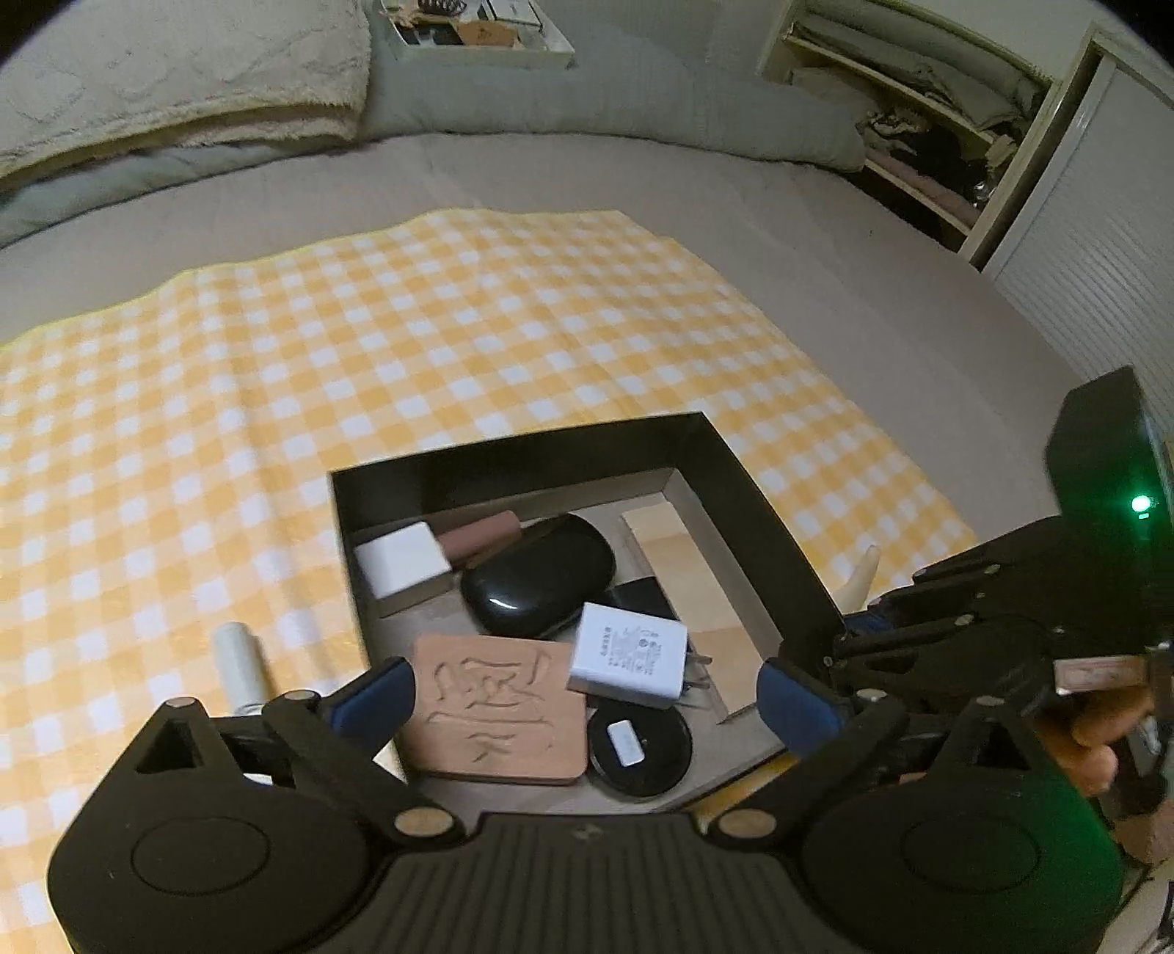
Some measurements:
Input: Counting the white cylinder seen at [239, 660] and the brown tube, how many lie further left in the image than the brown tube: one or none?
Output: one
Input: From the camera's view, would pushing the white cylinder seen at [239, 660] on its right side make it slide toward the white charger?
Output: no
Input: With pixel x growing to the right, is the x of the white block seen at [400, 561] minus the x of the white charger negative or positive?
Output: negative
